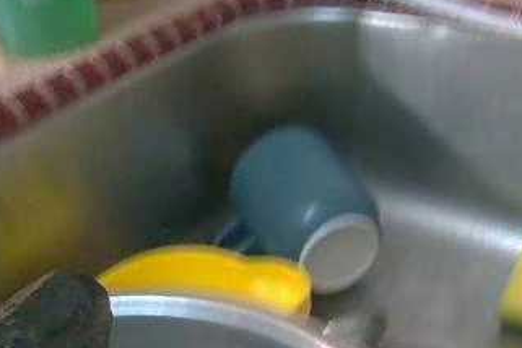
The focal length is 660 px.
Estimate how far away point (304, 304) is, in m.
0.352
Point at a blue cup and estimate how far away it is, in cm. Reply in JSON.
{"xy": [309, 213], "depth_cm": 39.7}
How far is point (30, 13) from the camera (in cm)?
35.3
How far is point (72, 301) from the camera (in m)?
0.088
